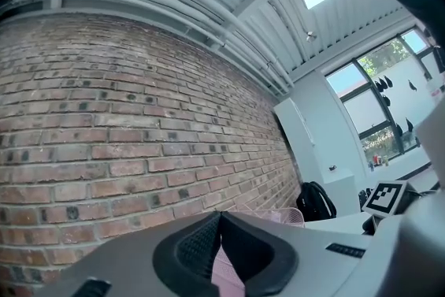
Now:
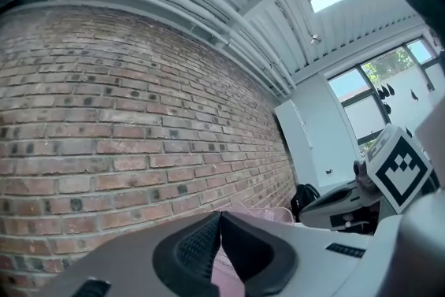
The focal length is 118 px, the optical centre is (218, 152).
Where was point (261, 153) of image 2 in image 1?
[263, 152]
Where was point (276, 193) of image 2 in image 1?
[281, 193]
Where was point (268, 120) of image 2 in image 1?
[269, 120]
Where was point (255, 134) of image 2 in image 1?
[256, 133]
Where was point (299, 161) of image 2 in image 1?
[302, 159]
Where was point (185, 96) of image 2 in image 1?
[183, 98]
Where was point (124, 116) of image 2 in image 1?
[121, 120]
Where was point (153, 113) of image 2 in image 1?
[151, 115]
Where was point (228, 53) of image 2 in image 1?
[224, 54]
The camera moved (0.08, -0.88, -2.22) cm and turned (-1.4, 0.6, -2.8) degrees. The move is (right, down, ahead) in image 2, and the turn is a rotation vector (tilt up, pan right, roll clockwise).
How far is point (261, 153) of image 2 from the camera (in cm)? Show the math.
Same point in image 1: (263, 152)
Lens distortion: small
Without the rotation = (263, 152) rotated by (1.4, -0.6, 2.8) degrees = (262, 151)
Shift in y = 151 − 153 = -2 px, too small to triangulate
Depth ≈ 97.0 cm
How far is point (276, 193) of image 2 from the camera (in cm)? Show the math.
Same point in image 1: (281, 193)
Lens distortion: too large to triangulate
Depth ≈ 95.6 cm
